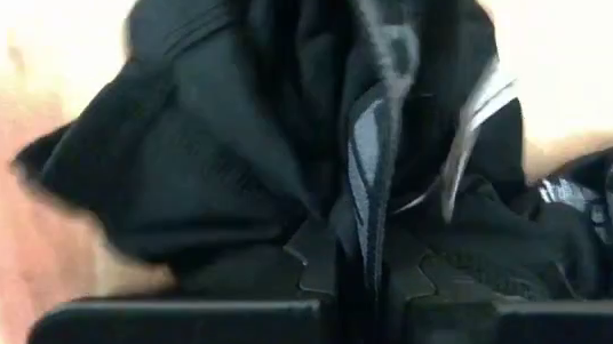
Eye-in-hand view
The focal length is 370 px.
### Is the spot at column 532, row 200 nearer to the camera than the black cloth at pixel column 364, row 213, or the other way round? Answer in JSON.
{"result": "black cloth at pixel column 364, row 213"}

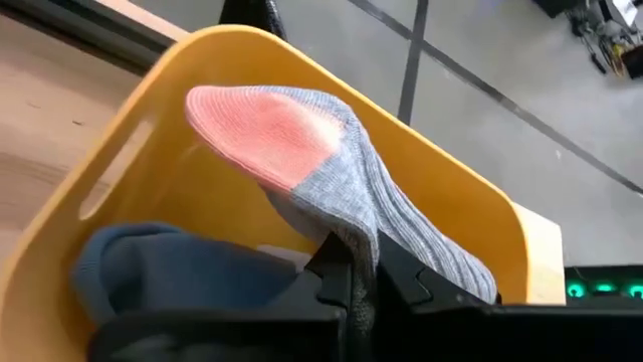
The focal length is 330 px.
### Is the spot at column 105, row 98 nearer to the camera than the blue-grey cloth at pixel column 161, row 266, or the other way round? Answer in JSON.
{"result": "blue-grey cloth at pixel column 161, row 266"}

